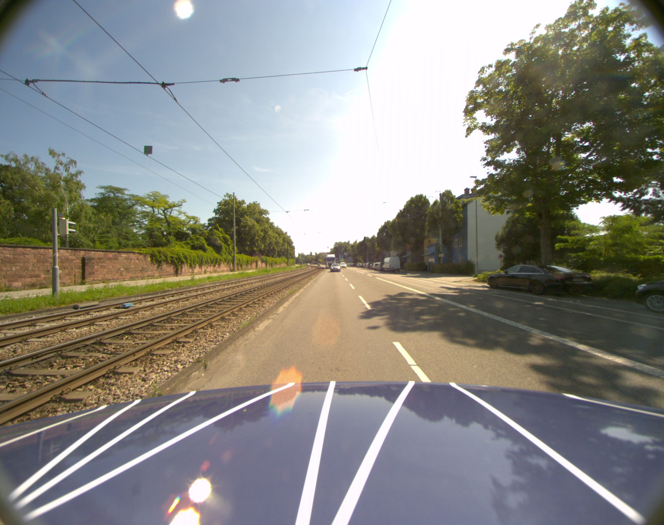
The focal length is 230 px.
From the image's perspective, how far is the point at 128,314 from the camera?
281 inches

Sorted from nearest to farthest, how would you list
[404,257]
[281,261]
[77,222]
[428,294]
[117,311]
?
[117,311] → [428,294] → [77,222] → [404,257] → [281,261]

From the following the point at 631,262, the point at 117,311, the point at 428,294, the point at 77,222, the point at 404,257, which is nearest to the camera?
the point at 117,311

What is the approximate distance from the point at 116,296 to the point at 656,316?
741 inches

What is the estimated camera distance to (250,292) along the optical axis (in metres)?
13.0

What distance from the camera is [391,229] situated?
54.0 m

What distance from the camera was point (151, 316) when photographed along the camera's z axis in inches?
298

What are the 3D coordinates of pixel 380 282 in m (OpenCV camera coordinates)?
(3.69, 1.34, 18.09)

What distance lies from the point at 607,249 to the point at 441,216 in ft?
52.8

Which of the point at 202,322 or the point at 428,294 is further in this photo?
the point at 428,294

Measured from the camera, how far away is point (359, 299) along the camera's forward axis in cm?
1017

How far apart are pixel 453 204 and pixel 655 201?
56.6 ft

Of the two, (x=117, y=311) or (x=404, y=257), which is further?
(x=404, y=257)

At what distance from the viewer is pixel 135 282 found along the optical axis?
53.6 feet

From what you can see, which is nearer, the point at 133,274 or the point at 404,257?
the point at 133,274

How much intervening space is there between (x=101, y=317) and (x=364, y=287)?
12.1 meters

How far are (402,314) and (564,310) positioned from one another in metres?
5.77

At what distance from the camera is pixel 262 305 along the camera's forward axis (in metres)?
9.24

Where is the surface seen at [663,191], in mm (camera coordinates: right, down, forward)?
(33564, -7454, 23690)

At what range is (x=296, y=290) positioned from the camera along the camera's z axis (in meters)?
14.1

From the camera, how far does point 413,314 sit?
7.10 meters

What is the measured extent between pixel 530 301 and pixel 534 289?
2.12m

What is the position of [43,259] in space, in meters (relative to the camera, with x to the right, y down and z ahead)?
(-14.45, -0.28, 11.62)
